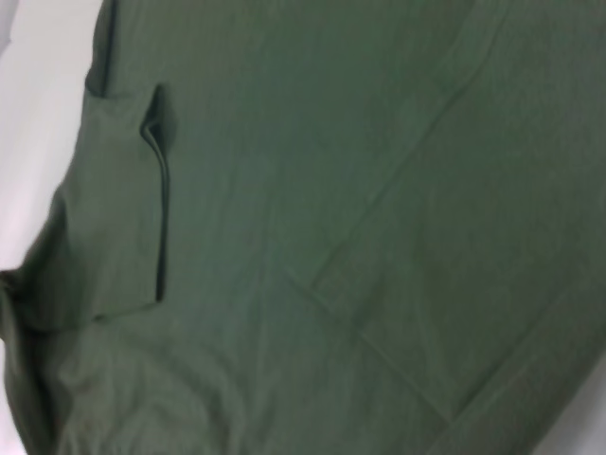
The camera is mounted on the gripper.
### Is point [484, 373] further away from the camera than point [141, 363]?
No.

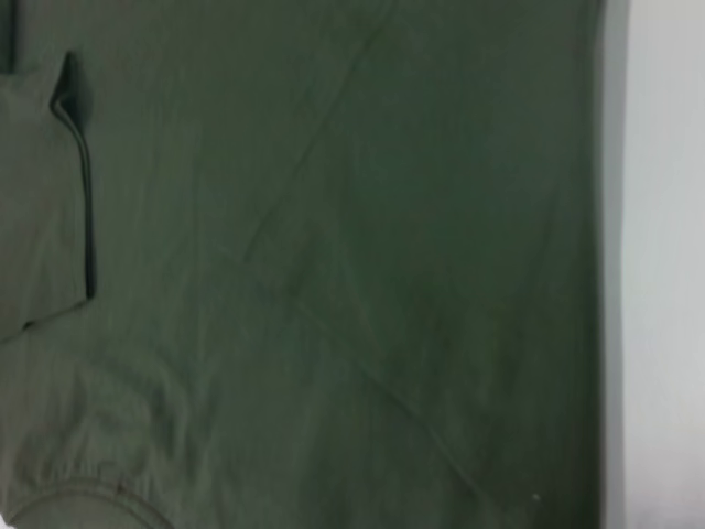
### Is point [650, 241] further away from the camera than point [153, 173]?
No.

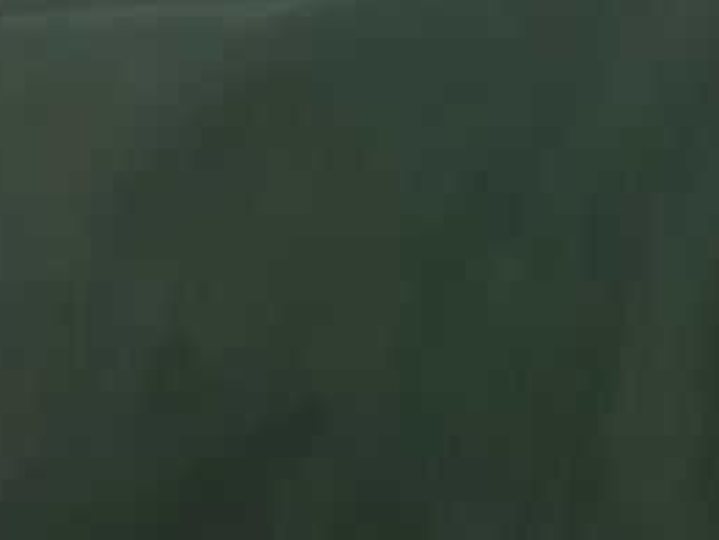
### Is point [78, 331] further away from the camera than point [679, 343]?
Yes.

